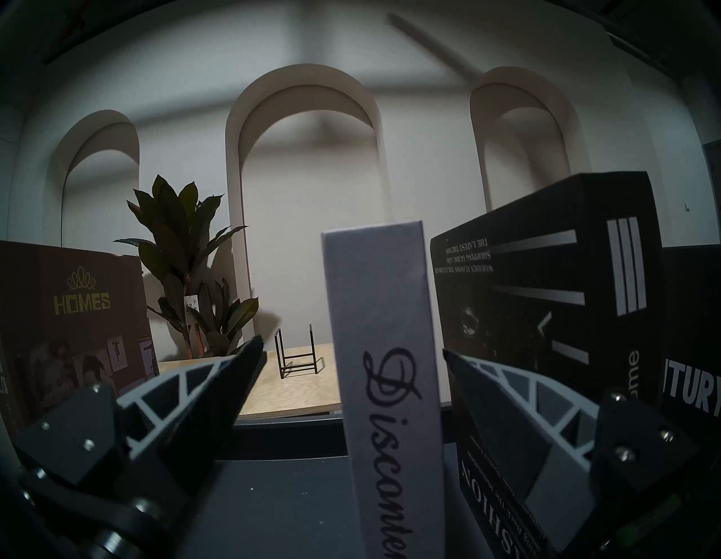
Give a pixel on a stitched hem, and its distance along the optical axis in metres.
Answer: stitched hem not visible
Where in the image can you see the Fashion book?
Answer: (546, 291)
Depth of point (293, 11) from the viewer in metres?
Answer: 1.31
